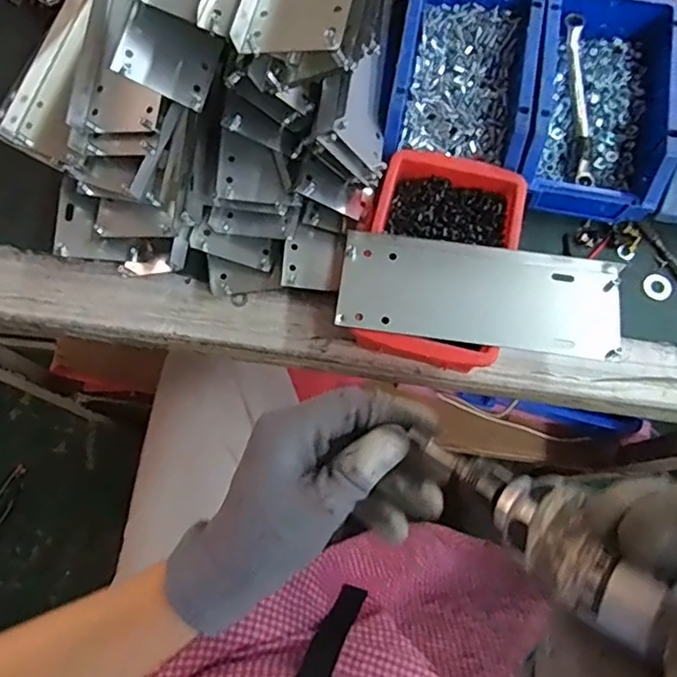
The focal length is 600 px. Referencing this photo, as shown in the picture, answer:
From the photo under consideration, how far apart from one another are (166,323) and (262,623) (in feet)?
0.865

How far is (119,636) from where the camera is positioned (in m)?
0.310

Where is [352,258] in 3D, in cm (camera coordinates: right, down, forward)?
(0.9, -5.4, 40.0)

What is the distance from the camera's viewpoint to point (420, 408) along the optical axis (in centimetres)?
31.7

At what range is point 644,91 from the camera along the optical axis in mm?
452

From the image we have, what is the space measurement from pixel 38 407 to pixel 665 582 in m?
1.229

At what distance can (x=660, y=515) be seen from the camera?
7.75 inches

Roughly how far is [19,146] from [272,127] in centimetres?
18.2

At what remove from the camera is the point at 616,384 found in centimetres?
43.0

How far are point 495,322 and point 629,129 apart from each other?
20.5cm

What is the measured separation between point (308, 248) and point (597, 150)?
233 mm

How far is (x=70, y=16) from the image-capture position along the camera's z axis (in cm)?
41.5

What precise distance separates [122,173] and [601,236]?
36.4 cm

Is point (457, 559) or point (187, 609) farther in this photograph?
point (457, 559)

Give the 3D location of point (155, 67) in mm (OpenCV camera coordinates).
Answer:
(-120, -178, 379)

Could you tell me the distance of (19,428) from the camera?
118.9 cm

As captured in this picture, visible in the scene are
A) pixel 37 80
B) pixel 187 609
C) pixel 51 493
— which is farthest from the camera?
pixel 51 493

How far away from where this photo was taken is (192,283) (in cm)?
45.4

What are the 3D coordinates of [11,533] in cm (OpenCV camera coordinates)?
(-62.7, 37.1, 114.8)

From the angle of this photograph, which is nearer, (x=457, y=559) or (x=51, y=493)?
(x=457, y=559)

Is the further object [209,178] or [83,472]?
[83,472]

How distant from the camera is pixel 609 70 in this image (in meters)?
0.461

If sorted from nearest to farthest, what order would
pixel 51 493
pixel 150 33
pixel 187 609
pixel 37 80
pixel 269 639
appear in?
pixel 187 609 < pixel 150 33 < pixel 37 80 < pixel 269 639 < pixel 51 493
